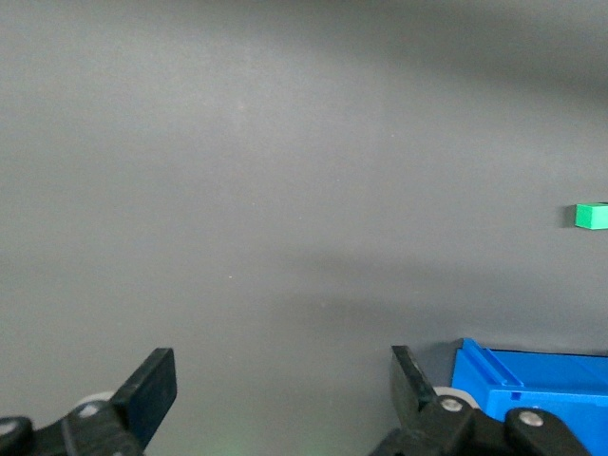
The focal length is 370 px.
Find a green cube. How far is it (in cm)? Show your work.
Location: (592, 214)
Edges: (591, 203), (591, 229)
Size in the image = 229 − 203 = 26 px
True size ≈ 3.9 cm
Distance = focal length × true size / size in the image = 370 × 3.9 / 26 = 55.5 cm
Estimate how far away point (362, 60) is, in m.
0.537
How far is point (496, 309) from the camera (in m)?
0.619
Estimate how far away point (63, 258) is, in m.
0.600
